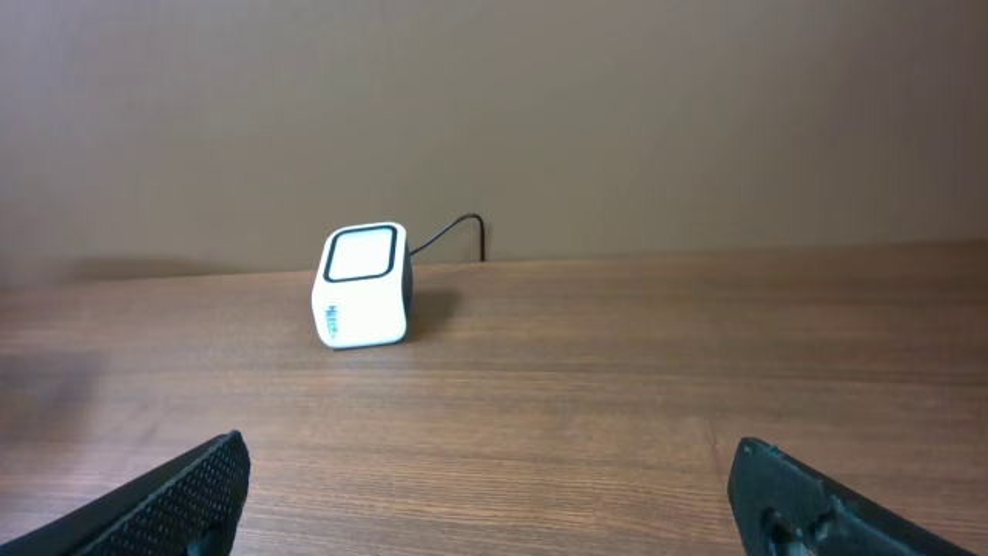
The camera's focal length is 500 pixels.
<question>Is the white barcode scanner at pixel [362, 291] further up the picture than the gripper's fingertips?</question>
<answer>Yes.</answer>
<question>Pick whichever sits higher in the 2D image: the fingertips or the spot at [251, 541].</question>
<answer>In the 2D image, the fingertips appear higher than the spot at [251, 541].</answer>
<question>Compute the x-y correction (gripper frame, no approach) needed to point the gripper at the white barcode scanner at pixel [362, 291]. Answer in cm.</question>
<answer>Aligning the claw with the white barcode scanner at pixel [362, 291] in the tool frame takes 12.4 centimetres to the left and 14.0 centimetres down.</answer>
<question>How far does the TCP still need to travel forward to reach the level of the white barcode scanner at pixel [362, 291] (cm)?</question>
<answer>The white barcode scanner at pixel [362, 291] is 35.8 centimetres ahead.</answer>
